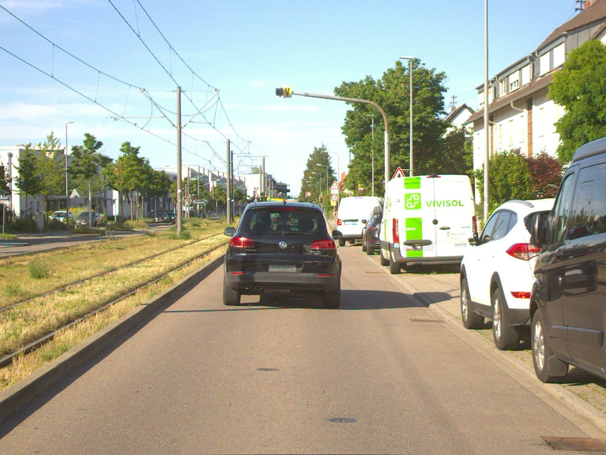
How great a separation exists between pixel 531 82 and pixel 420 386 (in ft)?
193

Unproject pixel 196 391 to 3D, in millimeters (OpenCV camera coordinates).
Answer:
(-901, 1368, 10933)

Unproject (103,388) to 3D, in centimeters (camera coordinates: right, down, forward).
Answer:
(-169, 135, 1100)

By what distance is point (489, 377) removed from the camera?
12.2 metres

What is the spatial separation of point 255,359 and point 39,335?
3.36 meters

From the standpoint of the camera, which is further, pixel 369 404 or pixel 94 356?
pixel 94 356

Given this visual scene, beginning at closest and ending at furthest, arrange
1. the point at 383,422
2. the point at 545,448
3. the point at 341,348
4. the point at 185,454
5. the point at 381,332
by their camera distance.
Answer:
the point at 185,454
the point at 545,448
the point at 383,422
the point at 341,348
the point at 381,332

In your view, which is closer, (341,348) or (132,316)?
(341,348)

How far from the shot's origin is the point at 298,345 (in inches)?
582

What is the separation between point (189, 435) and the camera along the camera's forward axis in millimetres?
8816

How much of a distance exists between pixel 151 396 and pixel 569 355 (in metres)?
3.46

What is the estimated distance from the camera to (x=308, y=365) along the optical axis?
12764 millimetres

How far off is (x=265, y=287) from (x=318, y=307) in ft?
3.96

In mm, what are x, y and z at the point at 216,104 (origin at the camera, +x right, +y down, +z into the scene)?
(-4109, -5782, 61534)

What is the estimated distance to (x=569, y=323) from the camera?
10680 millimetres

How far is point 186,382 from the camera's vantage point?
11.3 metres

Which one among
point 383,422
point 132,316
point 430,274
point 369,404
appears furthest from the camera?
point 430,274

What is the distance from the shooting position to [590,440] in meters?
8.96

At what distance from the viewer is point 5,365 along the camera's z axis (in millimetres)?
13033

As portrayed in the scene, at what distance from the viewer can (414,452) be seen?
27.9 feet

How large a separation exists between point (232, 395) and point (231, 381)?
0.84 m

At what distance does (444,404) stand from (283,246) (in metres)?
8.92

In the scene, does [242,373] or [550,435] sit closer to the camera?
[550,435]
